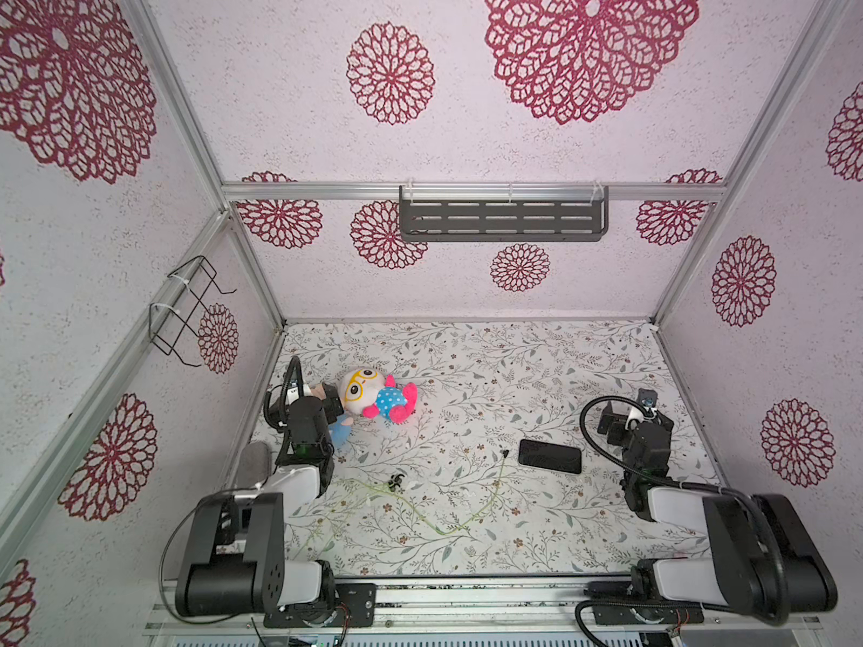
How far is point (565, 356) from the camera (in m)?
1.152
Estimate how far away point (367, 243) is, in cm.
108.1
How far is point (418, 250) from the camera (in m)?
1.101
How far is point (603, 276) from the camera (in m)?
1.165
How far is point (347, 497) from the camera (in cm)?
88.8
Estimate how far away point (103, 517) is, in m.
0.650
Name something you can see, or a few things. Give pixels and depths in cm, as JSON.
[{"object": "black smartphone", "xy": [529, 451], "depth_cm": 97.9}]
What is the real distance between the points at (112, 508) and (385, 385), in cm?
55.6
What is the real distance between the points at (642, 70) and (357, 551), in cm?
111.1
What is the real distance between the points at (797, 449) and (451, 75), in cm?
100.0
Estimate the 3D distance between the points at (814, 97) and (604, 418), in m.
0.720
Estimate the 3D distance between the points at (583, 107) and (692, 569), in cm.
85.9
